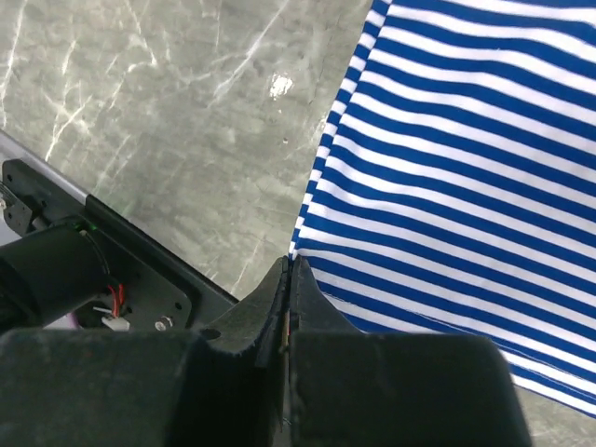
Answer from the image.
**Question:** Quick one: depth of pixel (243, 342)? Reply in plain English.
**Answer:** The camera is separated from pixel (243, 342) by 6.8 cm.

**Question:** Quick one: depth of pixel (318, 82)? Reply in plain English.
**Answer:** The camera is separated from pixel (318, 82) by 17.7 cm.

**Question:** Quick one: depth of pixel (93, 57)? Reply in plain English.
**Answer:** The camera is separated from pixel (93, 57) by 22.9 cm.

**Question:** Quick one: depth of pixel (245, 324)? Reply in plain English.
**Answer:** The camera is separated from pixel (245, 324) by 8.2 cm.

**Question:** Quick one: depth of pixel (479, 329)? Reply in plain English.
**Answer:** The camera is separated from pixel (479, 329) by 18.2 cm.

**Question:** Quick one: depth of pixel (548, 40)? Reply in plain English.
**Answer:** The camera is separated from pixel (548, 40) by 13.6 cm.

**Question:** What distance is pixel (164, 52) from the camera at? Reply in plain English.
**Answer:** The distance from the camera to pixel (164, 52) is 20.7 cm.

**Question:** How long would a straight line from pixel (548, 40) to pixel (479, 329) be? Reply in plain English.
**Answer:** The segment joining pixel (548, 40) and pixel (479, 329) has a length of 13.0 cm.

